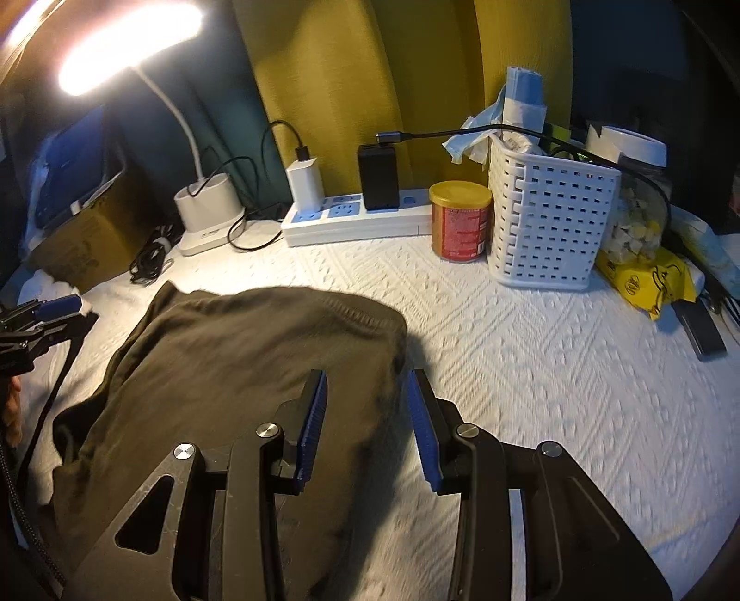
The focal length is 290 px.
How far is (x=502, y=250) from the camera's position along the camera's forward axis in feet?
0.679

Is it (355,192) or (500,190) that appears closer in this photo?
(500,190)

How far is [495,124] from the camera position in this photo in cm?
19.0

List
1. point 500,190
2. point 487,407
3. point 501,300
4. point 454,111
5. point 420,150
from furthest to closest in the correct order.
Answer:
point 420,150 > point 454,111 > point 501,300 > point 500,190 > point 487,407

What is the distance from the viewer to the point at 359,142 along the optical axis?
27.6cm

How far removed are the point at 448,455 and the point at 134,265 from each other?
0.484m

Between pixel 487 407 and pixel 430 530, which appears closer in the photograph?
pixel 430 530

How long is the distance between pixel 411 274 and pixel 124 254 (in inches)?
16.69

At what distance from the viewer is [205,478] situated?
0.059m

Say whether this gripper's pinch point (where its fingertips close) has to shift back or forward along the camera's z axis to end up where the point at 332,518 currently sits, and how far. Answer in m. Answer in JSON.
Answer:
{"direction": "back", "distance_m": 0.023}

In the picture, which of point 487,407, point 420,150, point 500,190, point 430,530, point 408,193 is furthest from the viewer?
point 408,193

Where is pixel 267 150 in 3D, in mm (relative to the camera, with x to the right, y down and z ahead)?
(-126, -193, 311)

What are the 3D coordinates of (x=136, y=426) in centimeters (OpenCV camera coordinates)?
(-16.9, 9.2, 14.3)

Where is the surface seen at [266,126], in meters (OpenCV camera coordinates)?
(-0.123, -0.215, 0.286)

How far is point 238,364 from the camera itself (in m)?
0.181

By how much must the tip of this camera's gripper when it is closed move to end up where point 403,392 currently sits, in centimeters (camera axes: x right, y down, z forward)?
(2.2, 2.0, 4.1)

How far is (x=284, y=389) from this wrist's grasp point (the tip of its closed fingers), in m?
0.063

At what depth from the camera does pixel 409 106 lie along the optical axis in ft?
0.793

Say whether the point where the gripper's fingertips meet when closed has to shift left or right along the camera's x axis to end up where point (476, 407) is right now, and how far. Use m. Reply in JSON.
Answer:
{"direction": "right", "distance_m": 0.065}

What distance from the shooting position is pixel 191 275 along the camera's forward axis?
30.1 centimetres

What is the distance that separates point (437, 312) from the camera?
0.215 m

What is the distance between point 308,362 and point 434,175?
261mm

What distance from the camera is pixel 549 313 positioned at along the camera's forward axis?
19.4 cm

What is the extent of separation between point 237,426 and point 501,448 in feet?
0.477

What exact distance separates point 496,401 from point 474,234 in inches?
5.69

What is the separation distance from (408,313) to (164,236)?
0.392 metres

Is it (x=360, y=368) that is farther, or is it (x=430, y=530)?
(x=360, y=368)
